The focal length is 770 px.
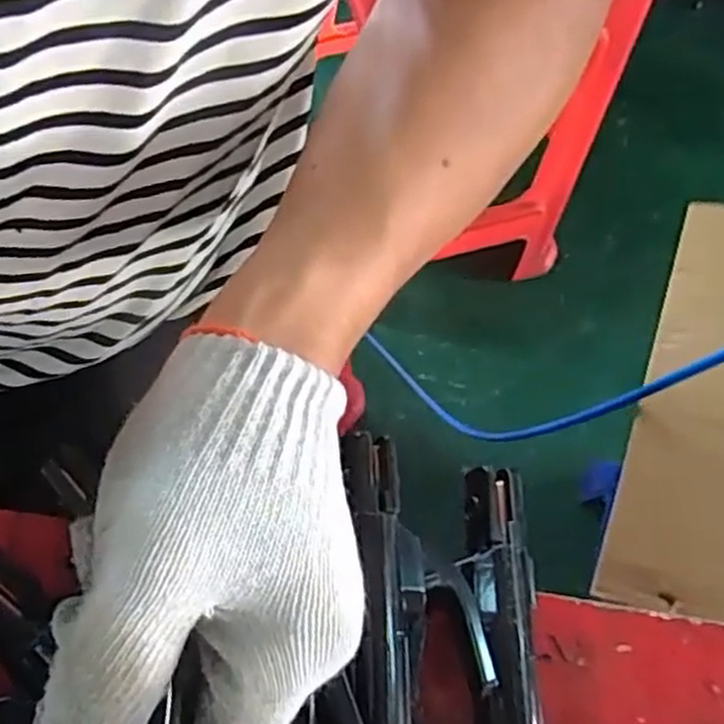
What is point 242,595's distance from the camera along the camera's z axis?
0.200 metres

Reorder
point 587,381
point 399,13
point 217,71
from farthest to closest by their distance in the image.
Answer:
1. point 587,381
2. point 399,13
3. point 217,71

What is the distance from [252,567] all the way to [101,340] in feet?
0.778

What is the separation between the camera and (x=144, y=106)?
0.868 ft

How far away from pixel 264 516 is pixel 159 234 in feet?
0.600

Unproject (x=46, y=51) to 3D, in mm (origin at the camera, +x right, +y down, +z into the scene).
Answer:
(-97, -92, 233)

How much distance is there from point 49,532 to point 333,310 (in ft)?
0.724

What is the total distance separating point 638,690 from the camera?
381mm

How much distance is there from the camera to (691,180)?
147.1 centimetres

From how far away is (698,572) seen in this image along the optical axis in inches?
21.37

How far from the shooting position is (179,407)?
20.9cm

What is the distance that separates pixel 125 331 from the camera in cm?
39.4

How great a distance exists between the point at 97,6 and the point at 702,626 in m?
0.377

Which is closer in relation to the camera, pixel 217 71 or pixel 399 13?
pixel 217 71

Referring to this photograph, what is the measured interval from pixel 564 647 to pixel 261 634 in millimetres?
229

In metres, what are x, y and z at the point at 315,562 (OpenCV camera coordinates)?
(-0.014, 0.056, 0.208)

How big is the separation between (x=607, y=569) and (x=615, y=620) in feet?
0.565

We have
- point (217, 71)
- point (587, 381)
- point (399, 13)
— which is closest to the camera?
point (217, 71)

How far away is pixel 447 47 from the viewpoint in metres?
0.301

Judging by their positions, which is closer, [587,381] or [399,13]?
[399,13]

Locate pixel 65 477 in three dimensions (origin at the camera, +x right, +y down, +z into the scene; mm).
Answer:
(-147, 58, 358)

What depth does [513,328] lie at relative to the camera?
1.335 metres
